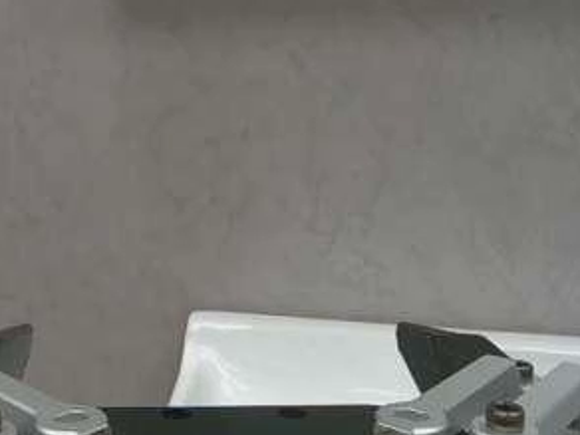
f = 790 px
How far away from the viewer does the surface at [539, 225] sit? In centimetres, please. 61.9 cm
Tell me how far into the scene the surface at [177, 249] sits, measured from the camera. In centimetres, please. 64.6 cm
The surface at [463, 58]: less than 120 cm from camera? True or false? True
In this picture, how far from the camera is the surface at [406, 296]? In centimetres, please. 64.6 cm
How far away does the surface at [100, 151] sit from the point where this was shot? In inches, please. 24.4 in
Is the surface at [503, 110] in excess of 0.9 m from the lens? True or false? False
